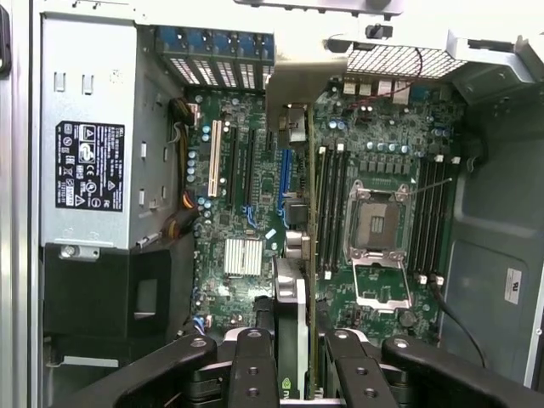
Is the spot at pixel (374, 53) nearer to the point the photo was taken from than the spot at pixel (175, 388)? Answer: no
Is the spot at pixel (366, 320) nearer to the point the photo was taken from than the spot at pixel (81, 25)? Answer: no
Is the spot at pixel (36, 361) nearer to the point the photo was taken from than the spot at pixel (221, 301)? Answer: yes
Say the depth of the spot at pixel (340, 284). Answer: 40.7cm
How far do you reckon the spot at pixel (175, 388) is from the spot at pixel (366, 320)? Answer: 36.4cm
